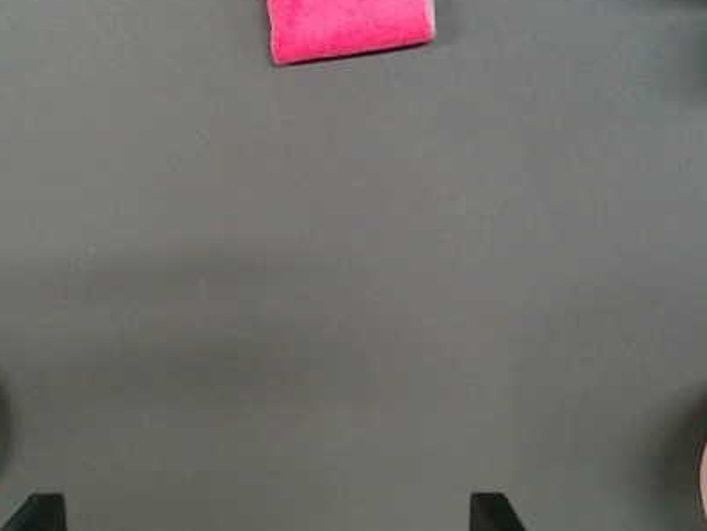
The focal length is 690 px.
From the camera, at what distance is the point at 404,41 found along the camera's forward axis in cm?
50.7

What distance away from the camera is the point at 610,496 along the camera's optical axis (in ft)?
2.056

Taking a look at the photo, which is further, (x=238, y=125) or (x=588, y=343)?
(x=588, y=343)

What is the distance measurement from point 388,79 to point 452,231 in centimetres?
13.0

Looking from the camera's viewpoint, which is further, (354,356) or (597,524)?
(597,524)

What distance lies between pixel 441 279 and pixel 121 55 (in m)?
0.312

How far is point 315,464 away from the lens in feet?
2.075

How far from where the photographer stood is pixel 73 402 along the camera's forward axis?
62.6cm

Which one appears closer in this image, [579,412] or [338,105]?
[338,105]

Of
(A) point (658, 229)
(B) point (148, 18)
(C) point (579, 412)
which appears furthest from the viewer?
(C) point (579, 412)

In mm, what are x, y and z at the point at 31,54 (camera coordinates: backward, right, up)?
(-530, -257, 169)

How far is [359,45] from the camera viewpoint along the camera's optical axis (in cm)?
50.5

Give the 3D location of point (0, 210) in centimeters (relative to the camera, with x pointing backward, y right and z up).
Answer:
(-57.2, -30.5, 4.8)

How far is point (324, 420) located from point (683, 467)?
314 millimetres

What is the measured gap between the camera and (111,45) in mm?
526

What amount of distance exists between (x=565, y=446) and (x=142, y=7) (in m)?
0.507

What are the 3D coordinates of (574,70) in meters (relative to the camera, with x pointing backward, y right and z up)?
(-0.520, 0.162, 0.144)

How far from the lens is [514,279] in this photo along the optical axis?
570 millimetres

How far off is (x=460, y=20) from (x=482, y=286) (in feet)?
0.684

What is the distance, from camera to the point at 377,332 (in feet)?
1.935

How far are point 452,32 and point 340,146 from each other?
0.118 metres

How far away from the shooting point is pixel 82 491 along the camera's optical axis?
2.153 ft

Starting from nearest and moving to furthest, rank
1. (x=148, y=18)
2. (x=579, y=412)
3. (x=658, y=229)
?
1. (x=148, y=18)
2. (x=658, y=229)
3. (x=579, y=412)
